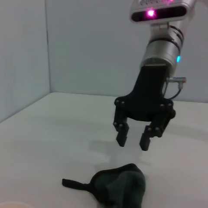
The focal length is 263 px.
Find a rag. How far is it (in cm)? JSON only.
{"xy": [118, 187], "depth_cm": 38.7}
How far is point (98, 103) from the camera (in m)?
0.841
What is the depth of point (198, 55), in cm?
78.2
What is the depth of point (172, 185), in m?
0.435
